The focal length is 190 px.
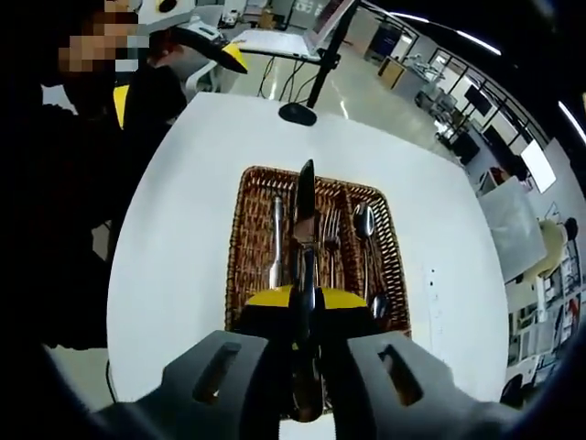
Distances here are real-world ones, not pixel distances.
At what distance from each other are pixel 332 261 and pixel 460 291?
390 millimetres

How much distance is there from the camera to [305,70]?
293.6 centimetres

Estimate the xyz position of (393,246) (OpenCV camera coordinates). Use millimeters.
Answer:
(151, 70, 297)

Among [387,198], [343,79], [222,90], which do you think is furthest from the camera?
[343,79]

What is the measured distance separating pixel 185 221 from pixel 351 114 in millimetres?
2675

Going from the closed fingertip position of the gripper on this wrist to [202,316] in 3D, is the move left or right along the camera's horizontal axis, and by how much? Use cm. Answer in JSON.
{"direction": "left", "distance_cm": 14.5}

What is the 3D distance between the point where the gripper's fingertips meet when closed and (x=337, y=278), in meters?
0.166

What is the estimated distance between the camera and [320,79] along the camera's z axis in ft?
2.044

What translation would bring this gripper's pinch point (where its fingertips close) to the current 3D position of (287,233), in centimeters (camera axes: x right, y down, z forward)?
(-3.7, -1.1, 16.8)

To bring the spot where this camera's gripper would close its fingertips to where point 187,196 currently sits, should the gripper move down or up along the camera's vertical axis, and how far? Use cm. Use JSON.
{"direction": "up", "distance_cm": 6.8}

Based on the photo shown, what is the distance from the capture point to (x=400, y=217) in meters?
0.405

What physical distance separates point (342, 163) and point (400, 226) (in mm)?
195

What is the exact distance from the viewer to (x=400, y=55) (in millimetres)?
4152

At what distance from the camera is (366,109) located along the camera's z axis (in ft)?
8.944

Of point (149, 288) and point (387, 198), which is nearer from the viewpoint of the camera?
point (149, 288)

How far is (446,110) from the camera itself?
381.1 cm

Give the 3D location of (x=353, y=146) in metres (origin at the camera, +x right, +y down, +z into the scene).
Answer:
(0.135, -0.156, 0.494)

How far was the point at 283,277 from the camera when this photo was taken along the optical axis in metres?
0.257

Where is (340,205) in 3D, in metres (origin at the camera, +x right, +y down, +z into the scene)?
(0.063, 0.002, 0.330)

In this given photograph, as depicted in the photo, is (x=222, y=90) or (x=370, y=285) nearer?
(x=370, y=285)

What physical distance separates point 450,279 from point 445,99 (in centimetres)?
574.4

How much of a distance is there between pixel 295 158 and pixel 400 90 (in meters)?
5.083

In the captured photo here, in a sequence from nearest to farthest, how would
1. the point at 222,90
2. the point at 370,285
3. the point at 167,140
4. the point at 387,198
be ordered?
the point at 370,285, the point at 167,140, the point at 387,198, the point at 222,90

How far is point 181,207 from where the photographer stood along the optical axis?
0.886 feet

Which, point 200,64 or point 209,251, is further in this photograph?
point 200,64

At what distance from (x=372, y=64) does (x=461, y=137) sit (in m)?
4.111

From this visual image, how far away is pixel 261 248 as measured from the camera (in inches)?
10.77
